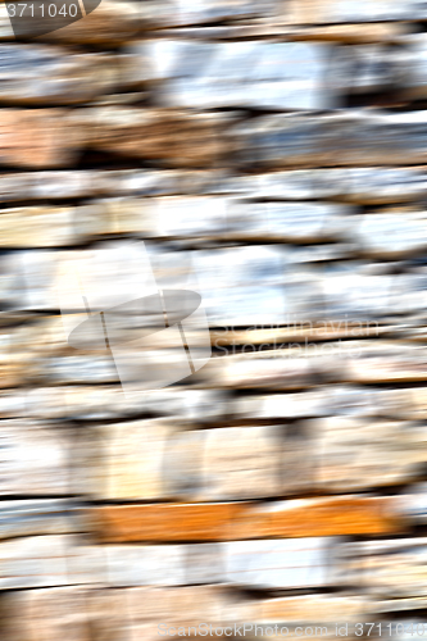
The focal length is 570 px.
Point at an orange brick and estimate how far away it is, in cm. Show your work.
Position in the image: (242, 519)
Opposite edges: (91, 522), (396, 519)
Size in the image = √((396 − 91)² + (522 − 519)²) = 305 px
True size ≈ 44.4 cm
Distance from the camera = focal length × true size ÷ size in the image = 570 × 44.4 ÷ 305 = 83.0 cm
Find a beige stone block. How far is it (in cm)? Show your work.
Position in the image: (127, 460)
Opposite edges: (83, 489), (171, 430)
Size in the image = √((171 − 83)² + (489 − 430)²) = 106 px
True size ≈ 15.2 cm
Distance from the camera = focal length × true size ÷ size in the image = 570 × 15.2 ÷ 106 = 81.7 cm
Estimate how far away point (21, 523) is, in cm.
82.2
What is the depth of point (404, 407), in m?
0.829
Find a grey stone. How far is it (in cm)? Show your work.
Position in the image: (242, 74)
Opposite edges: (154, 69), (322, 78)
Size in the image = √((322 − 154)² + (78 − 69)²) = 168 px
True size ≈ 23.5 cm
Distance from the camera = focal length × true size ÷ size in the image = 570 × 23.5 ÷ 168 = 79.7 cm
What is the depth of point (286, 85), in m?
0.798
